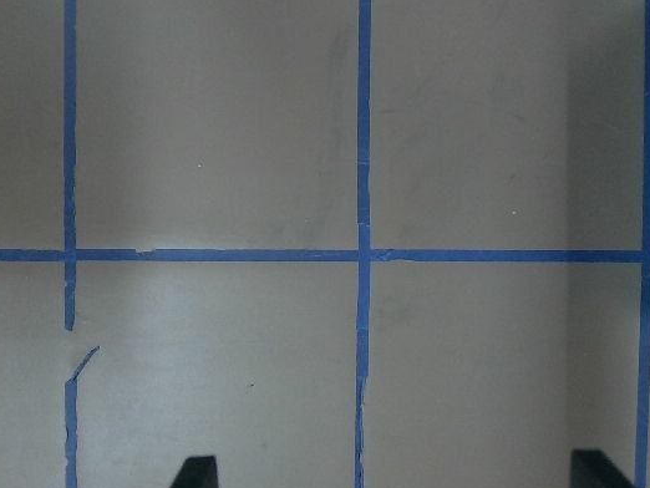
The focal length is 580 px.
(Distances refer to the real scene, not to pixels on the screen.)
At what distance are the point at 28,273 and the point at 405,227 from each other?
31.9 centimetres

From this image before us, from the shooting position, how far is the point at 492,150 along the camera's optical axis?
0.476 m

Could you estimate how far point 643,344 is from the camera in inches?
18.67

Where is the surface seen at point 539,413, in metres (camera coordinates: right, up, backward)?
(0.182, -0.145, -0.479)

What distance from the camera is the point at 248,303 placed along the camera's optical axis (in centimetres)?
48.7

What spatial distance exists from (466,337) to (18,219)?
1.276 feet

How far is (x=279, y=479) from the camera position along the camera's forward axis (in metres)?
0.489

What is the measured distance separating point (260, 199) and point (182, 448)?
8.73 inches

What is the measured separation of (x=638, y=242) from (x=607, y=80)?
0.453ft

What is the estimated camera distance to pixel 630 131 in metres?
0.471

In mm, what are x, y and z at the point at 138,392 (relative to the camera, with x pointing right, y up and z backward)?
(-157, -126, -493)

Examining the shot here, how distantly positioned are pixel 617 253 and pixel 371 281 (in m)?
0.208

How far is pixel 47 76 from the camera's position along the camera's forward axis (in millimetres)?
489

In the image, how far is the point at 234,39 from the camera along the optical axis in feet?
1.582

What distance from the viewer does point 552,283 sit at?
1.562ft

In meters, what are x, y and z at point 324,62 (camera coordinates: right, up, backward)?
(0.000, 0.150, -0.480)

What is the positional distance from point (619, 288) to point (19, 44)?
0.541 meters

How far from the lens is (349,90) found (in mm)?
479
